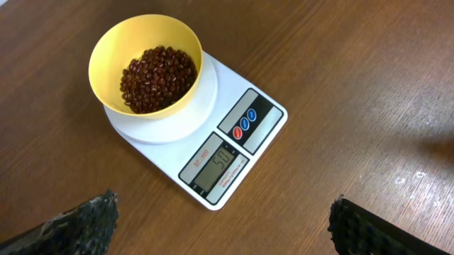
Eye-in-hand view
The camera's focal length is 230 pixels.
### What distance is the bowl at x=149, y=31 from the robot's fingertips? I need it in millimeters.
About 242 mm

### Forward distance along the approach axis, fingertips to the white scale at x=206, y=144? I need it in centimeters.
About 16.7 cm

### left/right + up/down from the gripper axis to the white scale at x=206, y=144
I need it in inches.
Left: 1.0 in, then down: 2.6 in

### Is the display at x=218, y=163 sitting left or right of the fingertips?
Left

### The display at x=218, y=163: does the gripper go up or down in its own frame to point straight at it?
Down

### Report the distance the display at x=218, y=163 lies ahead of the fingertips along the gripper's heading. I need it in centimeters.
About 15.4 cm

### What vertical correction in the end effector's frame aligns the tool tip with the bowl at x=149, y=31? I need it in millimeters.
Up: 56 mm

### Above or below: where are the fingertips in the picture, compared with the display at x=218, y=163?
Below

